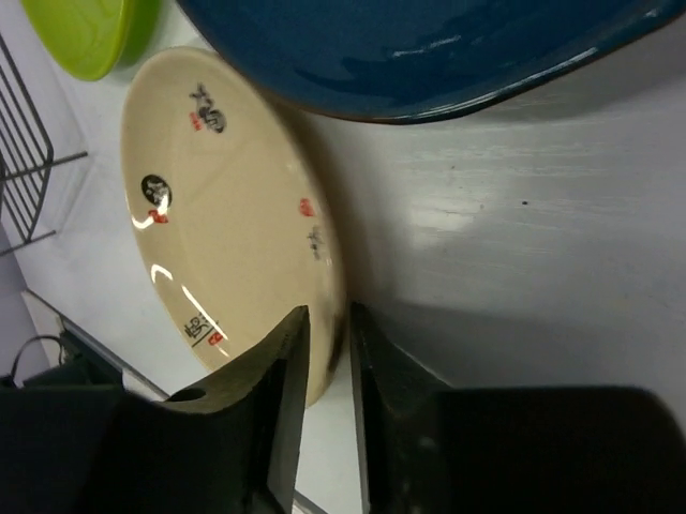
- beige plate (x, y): column 224, row 203
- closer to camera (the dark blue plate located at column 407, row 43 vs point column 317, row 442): The dark blue plate located at column 407, row 43
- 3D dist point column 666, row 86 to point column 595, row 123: 0.013 meters
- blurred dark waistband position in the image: Not in the image
